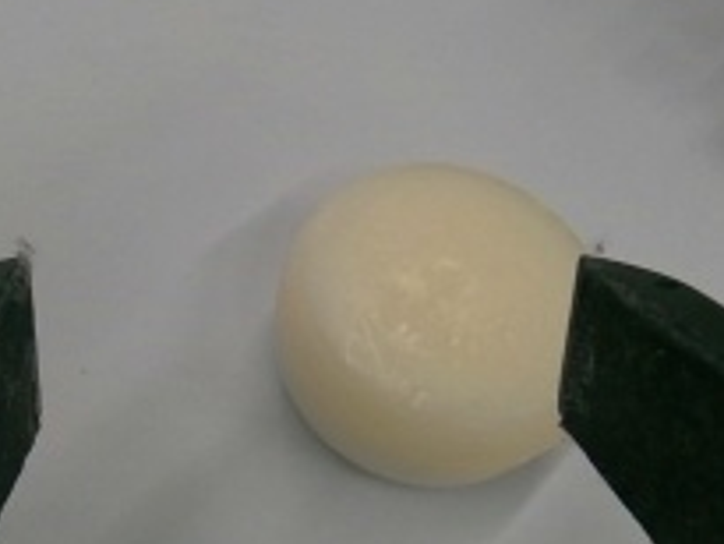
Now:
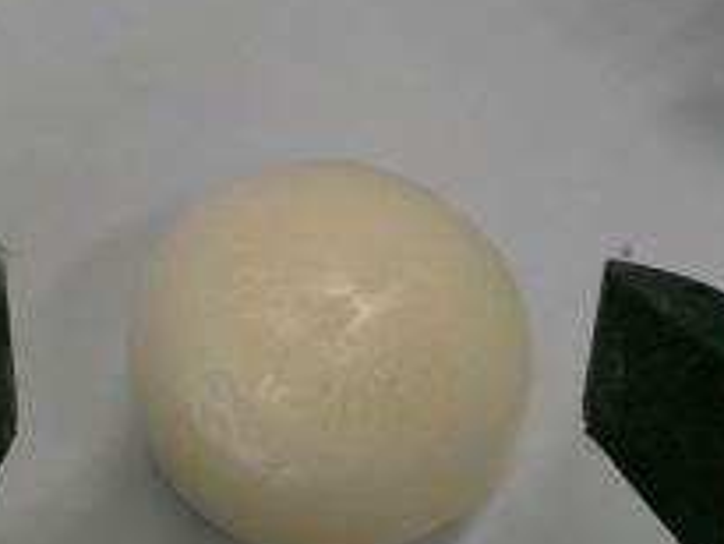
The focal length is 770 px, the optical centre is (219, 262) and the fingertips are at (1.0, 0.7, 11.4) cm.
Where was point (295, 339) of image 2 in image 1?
[423, 298]
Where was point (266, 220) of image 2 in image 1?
[392, 207]
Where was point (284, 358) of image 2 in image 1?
[414, 312]
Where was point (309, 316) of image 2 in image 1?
[432, 281]
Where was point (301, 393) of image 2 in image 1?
[429, 339]
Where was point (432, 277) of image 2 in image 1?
[523, 257]
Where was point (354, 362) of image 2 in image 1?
[470, 317]
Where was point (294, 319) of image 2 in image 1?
[421, 283]
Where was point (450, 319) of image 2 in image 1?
[542, 289]
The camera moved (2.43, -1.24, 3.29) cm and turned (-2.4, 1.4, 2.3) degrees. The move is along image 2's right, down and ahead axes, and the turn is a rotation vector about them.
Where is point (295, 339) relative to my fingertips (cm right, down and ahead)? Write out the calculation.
In image 1: (423, 298)
Lens distortion: small
Without the rotation = (423, 298) rotated by (2.4, -1.4, -2.3) degrees = (403, 258)
Disparity in x = 403 - 295 = 108 px
Pixels from centre = 403 - 219 = 184 px
Depth = (focal length · move right - pixels from centre · move ahead) / disparity = (770 · 2.43 - 184 · 3.29) / 108 = (1871.1 - 605.36) / 108 = 1265.74 / 108 = 11.7 cm
Right of the camera = (x - centre x) · depth / focal length = (295 - 219) · 11.7 / 770 = 1.2 cm
Down from the camera = (y - centre y) · depth / focal length = (339 - 262) · 11.7 / 770 = 1.2 cm
Offset = (right, down, depth) - fingertips = (1.2, 1.2, 11.7) - (1.0, 0.7, 11.4) = (0.2, 0.5, 0.3) cm
Between the fingers? yes
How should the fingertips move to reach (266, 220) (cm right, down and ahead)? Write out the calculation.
In image 1: (392, 207)
Lens distortion: small
Without the rotation = (392, 207) rotated by (2.4, -1.4, -2.3) degrees = (370, 168)
Disparity in x = 370 - 266 = 104 px
Pixels from centre = 370 - 219 = 151 px
Depth = (focal length · move right - pixels from centre · move ahead) / disparity = (770 · 2.43 - 151 · 3.29) / 104 = (1871.1 - 496.79) / 104 = 1374.31 / 104 = 13.2 cm
Right of the camera = (x - centre x) · depth / focal length = (266 - 219) · 13.2 / 770 = 0.8 cm
Down from the camera = (y - centre y) · depth / focal length = (220 - 262) · 13.2 / 770 = -0.7 cm
Offset = (right, down, depth) - fingertips = (0.8, -0.7, 13.2) - (1.0, 0.7, 11.4) = (-0.2, -1.4, 1.8) cm
Between the fingers? no
